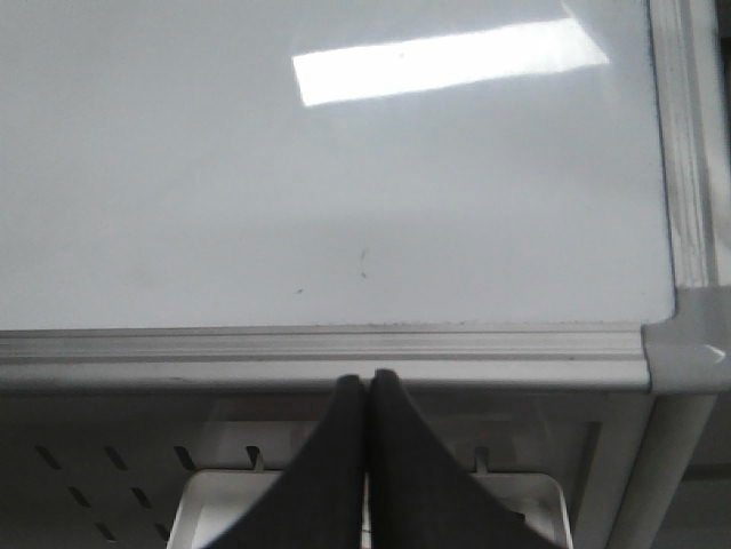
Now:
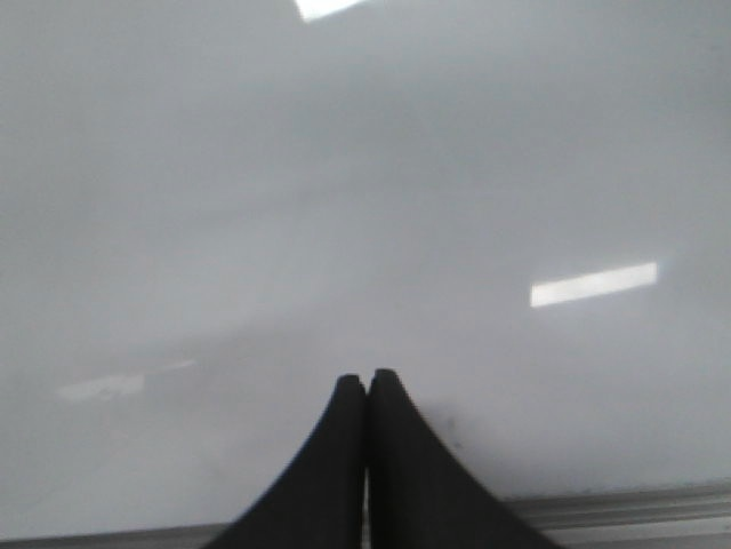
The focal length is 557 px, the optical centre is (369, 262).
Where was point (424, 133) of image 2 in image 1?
[390, 29]
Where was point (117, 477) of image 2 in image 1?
[50, 281]
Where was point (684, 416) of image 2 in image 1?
[556, 273]
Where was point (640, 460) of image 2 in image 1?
[516, 304]
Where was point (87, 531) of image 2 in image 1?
[6, 325]
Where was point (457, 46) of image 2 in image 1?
out of view
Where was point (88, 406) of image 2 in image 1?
[42, 213]
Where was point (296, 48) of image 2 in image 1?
out of view
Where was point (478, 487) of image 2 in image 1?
on the gripper
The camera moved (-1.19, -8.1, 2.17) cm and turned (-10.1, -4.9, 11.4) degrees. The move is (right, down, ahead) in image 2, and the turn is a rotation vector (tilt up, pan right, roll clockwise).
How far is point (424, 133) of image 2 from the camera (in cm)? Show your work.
In image 1: (390, 29)
Lens distortion: small
Without the rotation = (390, 29) rotated by (10.1, 4.9, -11.4) degrees = (380, -102)
Shift in y = -102 − 133 = -235 px
Pixels from centre = -102 − 262 = -364 px
Depth = (focal length × move down − pixels from centre × move ahead) ÷ shift = (557 × (-8.1) − (-364) × 2.17) ÷ (-235) = (-4511.7 − (-789.88)) ÷ (-235) = -3721.82 ÷ (-235) = 15.8 cm
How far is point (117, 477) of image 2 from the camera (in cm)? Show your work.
In image 1: (50, 281)
Lens distortion: small
Without the rotation = (50, 281) rotated by (10.1, 4.9, -11.4) degrees = (110, 240)
Shift in y = 240 − 477 = -237 px
Pixels from centre = 240 − 262 = -22 px
Depth = (focal length × move down − pixels from centre × move ahead) ÷ shift = (557 × (-8.1) − (-22) × 2.17) ÷ (-237) = (-4511.7 − (-47.74)) ÷ (-237) = -4463.96 ÷ (-237) = 18.8 cm
